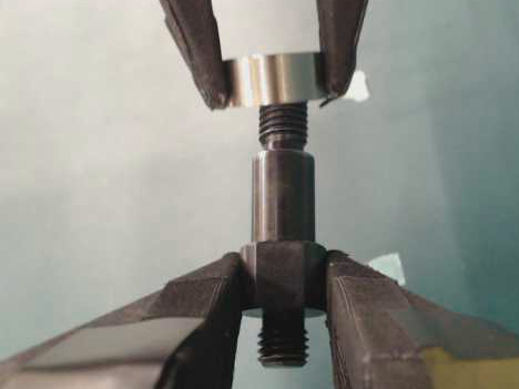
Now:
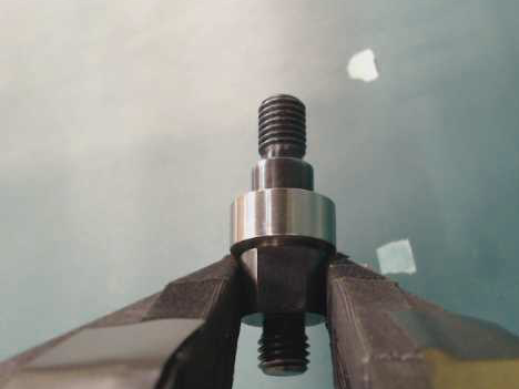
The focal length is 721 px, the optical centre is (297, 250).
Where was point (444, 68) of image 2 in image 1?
[434, 87]
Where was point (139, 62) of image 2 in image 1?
[138, 84]
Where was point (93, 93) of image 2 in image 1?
[94, 113]
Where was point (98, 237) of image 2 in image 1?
[96, 252]
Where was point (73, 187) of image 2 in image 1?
[73, 204]
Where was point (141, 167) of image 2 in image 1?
[140, 184]
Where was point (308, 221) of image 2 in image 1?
moved
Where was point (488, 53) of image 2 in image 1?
[476, 74]
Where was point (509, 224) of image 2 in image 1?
[498, 236]
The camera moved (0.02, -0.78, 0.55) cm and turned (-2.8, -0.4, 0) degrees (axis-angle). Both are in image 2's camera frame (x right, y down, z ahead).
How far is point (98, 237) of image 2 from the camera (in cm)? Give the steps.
In image 1: (96, 252)
Lens distortion: small
With the camera's turn undone = (96, 252) rotated by (2.8, 0.4, 0) degrees = (101, 217)
Disparity in y = 217 - 237 = -20 px
Pixels from centre = 217 - 250 = -33 px
Depth = (focal length * move down - pixels from centre * move ahead) / disparity = (721 * (-0.78) - (-33) * 0.55) / (-20) = (-562.38 - (-18.15)) / (-20) = -544.23 / (-20) = 27.2 cm
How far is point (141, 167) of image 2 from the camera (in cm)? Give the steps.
In image 1: (140, 184)
Lens distortion: small
With the camera's turn undone = (140, 184) rotated by (2.8, 0.4, 0) degrees = (144, 148)
Disparity in y = 148 - 167 = -19 px
Pixels from centre = 148 - 250 = -102 px
Depth = (focal length * move down - pixels from centre * move ahead) / disparity = (721 * (-0.78) - (-102) * 0.55) / (-19) = (-562.38 - (-56.1)) / (-19) = -506.28 / (-19) = 26.6 cm
